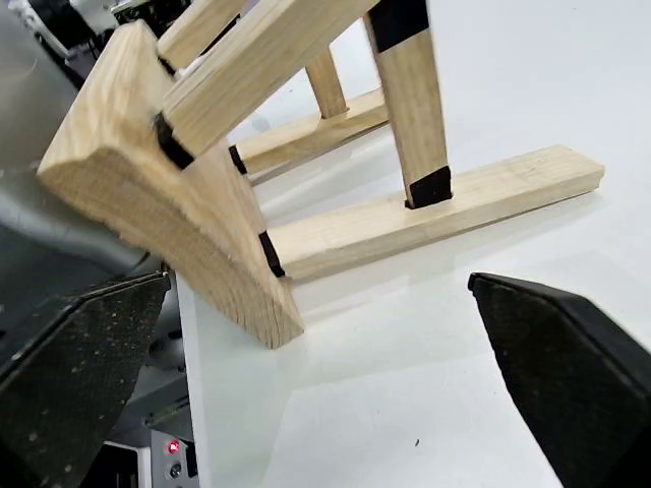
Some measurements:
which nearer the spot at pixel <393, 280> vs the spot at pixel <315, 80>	spot at pixel <393, 280>
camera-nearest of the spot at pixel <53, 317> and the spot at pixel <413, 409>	spot at pixel <53, 317>
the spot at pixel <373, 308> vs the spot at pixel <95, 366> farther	spot at pixel <373, 308>
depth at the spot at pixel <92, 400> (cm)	6.7
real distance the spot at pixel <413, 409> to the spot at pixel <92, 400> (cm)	13.1
